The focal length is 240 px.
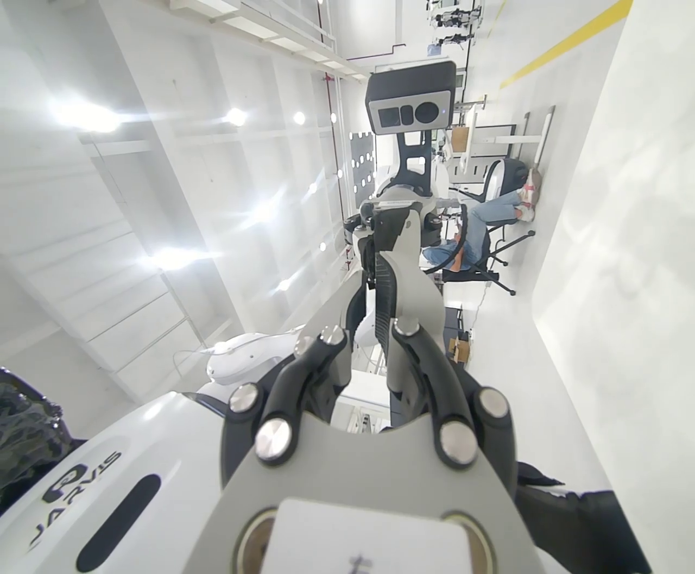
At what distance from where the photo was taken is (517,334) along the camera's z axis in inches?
91.80

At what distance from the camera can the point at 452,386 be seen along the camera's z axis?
68 millimetres

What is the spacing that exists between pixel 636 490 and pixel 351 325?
1.042ft

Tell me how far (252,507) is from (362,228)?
7.15 inches

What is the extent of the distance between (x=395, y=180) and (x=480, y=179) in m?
3.456

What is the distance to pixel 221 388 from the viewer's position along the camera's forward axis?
0.444m

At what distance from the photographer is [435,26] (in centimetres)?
525.9

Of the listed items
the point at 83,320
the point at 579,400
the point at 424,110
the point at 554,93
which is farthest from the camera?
the point at 83,320

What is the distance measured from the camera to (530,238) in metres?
2.252

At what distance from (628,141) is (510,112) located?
3.983 m

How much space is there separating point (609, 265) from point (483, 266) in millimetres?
2355

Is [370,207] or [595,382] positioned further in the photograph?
[595,382]

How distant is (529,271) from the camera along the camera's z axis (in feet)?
7.216

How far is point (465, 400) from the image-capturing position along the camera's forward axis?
0.216 feet

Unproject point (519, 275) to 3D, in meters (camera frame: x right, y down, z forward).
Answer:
(1.534, 0.066, 2.443)

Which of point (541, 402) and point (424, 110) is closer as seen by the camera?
point (424, 110)

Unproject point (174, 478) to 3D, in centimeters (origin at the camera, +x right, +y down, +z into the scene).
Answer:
(-22.8, 24.6, 28.4)

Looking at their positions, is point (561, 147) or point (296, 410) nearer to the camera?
point (296, 410)

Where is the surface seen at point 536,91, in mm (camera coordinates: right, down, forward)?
(1729, -1827, 2489)

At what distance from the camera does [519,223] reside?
2.555 m

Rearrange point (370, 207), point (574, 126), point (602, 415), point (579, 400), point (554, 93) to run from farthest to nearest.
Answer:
1. point (554, 93)
2. point (574, 126)
3. point (579, 400)
4. point (602, 415)
5. point (370, 207)

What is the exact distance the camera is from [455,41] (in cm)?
532.1

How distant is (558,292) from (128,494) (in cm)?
60.7
